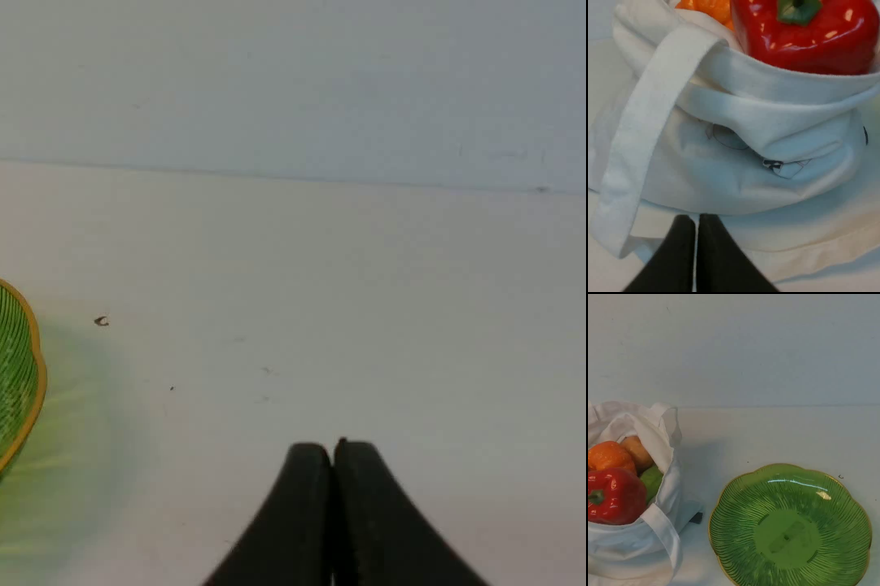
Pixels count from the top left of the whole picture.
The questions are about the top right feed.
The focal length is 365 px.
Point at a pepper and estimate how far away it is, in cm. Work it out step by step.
Position in the image: (805, 35)
Opposite edges: (737, 37), (878, 37)
Span in the image = 878 - 737 = 141 px
Real span ≈ 7.5 cm
Distance = focal length × real span / span in the image = 365 × 7.5 / 141 = 19.4 cm
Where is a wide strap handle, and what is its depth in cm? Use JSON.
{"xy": [646, 134], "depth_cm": 17.3}
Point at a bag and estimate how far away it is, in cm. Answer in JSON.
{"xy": [743, 170], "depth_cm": 26.2}
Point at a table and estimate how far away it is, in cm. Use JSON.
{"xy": [823, 220], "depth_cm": 29.1}
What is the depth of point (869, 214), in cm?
29.4
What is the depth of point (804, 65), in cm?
19.8
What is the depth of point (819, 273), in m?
0.26
